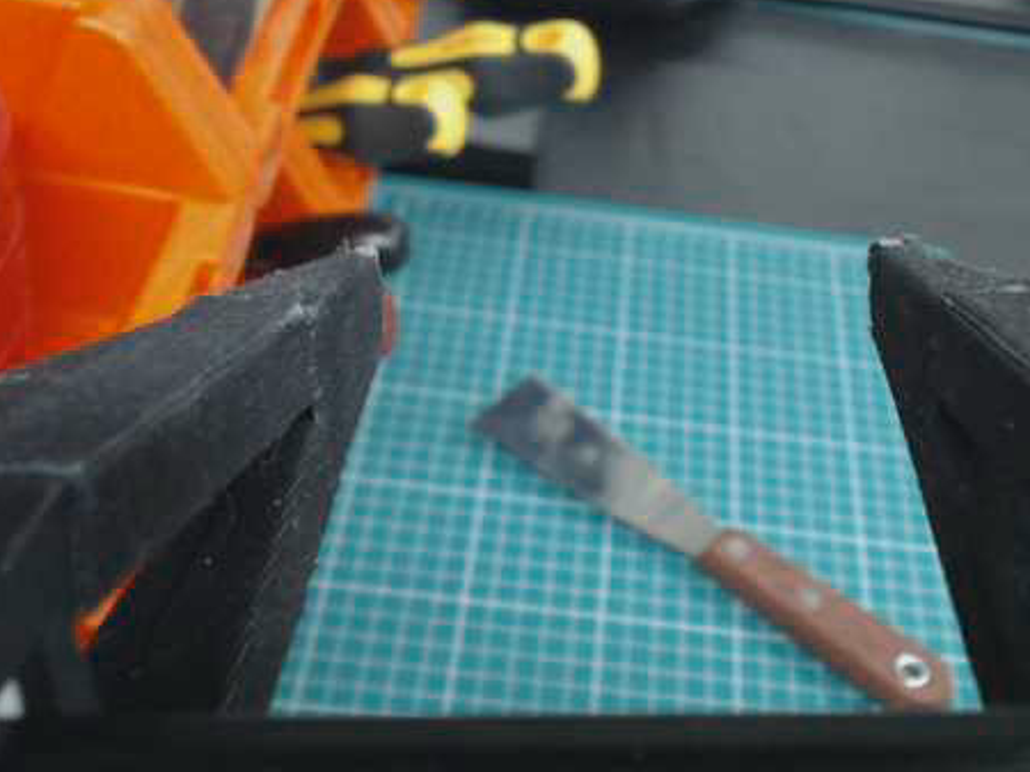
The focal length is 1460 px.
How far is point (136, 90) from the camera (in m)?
0.282
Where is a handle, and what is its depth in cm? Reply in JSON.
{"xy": [875, 656], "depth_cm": 50.7}
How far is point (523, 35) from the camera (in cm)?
48.8
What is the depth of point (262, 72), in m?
0.340
